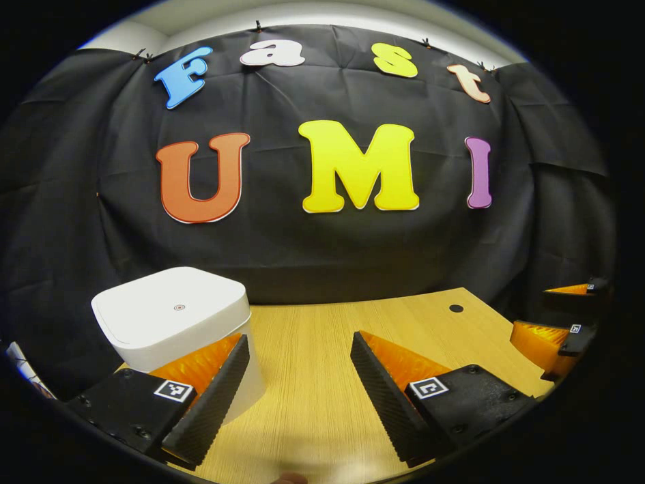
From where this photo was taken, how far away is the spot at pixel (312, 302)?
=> roughly 65.1cm
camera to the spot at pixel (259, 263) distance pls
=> roughly 59.2cm
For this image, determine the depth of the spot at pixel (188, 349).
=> roughly 17.6cm
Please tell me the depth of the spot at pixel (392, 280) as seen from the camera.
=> roughly 64.8cm
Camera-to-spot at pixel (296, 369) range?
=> roughly 41.2cm
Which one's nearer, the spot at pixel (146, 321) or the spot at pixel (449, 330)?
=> the spot at pixel (146, 321)
